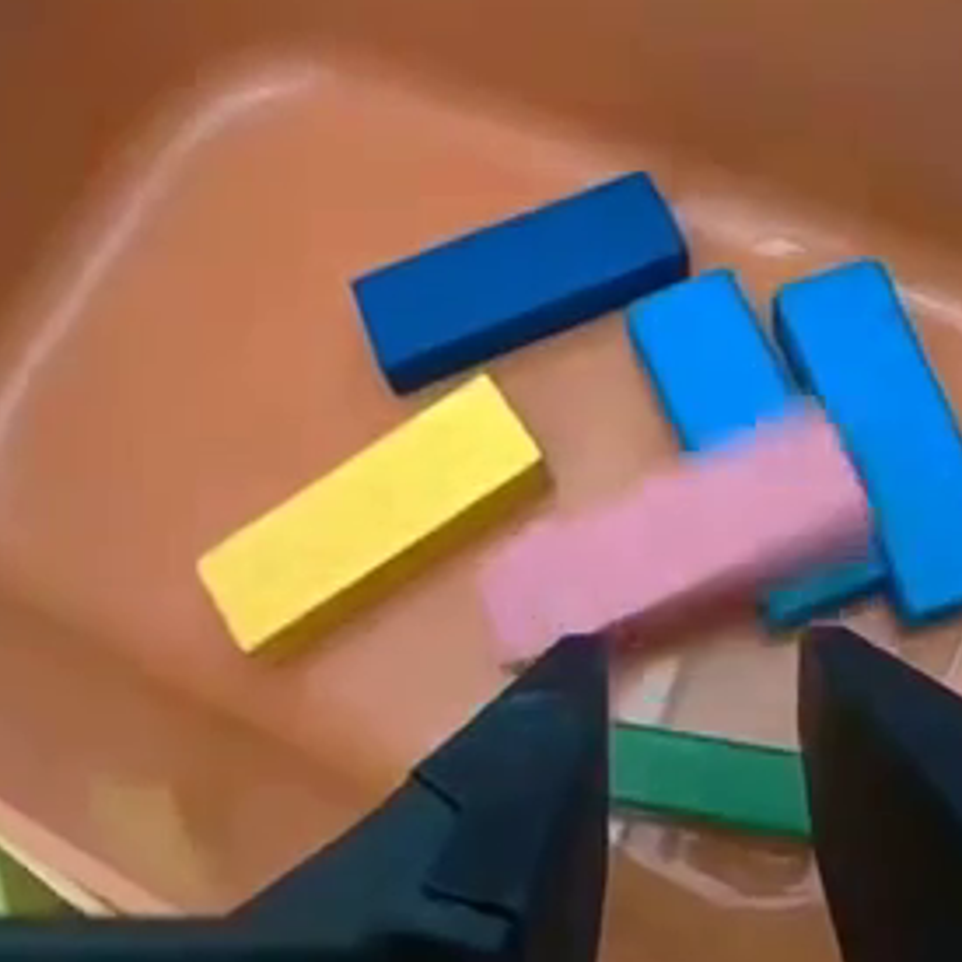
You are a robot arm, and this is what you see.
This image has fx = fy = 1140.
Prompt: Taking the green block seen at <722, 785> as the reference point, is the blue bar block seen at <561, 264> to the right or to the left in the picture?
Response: left

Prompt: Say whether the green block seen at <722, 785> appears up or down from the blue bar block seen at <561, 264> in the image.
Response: down

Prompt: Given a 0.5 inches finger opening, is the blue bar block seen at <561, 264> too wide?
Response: yes

